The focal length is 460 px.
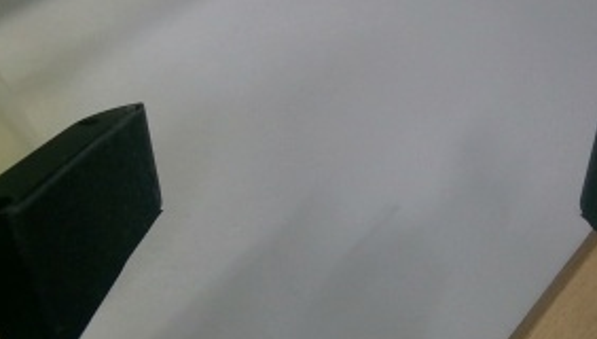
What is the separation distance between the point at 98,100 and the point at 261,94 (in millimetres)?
57

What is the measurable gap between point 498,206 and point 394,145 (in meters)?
0.037

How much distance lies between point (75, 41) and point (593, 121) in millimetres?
192

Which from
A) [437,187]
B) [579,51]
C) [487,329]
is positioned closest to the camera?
[487,329]

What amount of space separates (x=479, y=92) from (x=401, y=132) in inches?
1.31

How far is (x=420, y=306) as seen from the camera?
0.124 meters

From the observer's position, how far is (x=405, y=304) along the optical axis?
125 millimetres

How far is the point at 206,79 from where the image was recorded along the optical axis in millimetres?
167

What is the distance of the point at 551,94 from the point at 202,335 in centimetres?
13.6

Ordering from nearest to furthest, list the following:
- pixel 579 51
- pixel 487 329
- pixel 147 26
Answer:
pixel 487 329
pixel 579 51
pixel 147 26

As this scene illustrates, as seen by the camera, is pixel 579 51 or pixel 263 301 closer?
pixel 263 301

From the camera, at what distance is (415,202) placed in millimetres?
138

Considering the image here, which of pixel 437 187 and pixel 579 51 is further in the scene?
pixel 579 51

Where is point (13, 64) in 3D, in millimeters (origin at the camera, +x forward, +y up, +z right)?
(177, 39, -105)

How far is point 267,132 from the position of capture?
0.154 m

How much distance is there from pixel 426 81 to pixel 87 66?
4.89 inches

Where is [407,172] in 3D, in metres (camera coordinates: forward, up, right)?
(0.143, -0.001, 0.035)

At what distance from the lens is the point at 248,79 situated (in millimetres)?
166

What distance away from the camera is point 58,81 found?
0.172 m

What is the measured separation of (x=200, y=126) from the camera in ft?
0.518

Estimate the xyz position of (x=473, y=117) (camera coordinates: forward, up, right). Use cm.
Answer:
(15.1, 1.8, 5.9)

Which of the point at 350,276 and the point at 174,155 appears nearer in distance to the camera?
the point at 350,276

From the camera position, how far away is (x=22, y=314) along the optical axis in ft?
0.230
